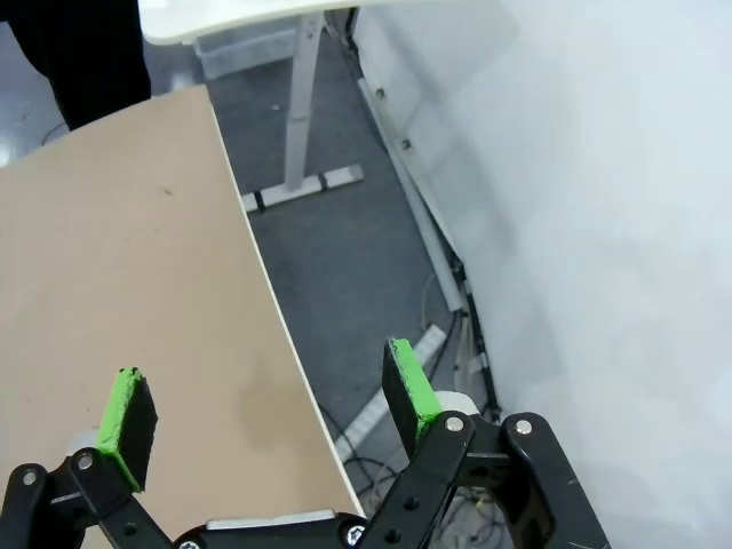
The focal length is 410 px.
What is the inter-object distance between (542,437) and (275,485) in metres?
0.33

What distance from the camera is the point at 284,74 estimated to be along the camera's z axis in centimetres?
154.6

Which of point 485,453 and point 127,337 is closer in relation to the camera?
point 485,453

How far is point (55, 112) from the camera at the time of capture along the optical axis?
148.9 centimetres

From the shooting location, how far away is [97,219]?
0.41 metres

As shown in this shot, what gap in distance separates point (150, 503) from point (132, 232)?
0.960ft

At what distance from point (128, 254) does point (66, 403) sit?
18.1cm

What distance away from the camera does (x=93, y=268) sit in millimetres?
399

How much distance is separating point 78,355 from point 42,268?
124 mm

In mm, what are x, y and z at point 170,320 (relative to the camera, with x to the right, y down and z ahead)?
(-200, 39, 393)

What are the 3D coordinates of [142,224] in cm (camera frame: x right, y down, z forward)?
(-25.2, -6.5, 41.8)

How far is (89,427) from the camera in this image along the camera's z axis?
35.1 centimetres

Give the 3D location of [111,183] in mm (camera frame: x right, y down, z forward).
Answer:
(-308, -120, 428)

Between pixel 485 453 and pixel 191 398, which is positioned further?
pixel 191 398

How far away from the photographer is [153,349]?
1.257 feet

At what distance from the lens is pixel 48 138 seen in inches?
56.98

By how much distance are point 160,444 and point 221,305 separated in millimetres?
156

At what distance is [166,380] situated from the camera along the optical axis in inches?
14.81

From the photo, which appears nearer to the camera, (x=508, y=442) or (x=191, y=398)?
(x=508, y=442)

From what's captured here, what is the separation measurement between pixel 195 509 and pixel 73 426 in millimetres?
161

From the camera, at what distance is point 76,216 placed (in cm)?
41.3
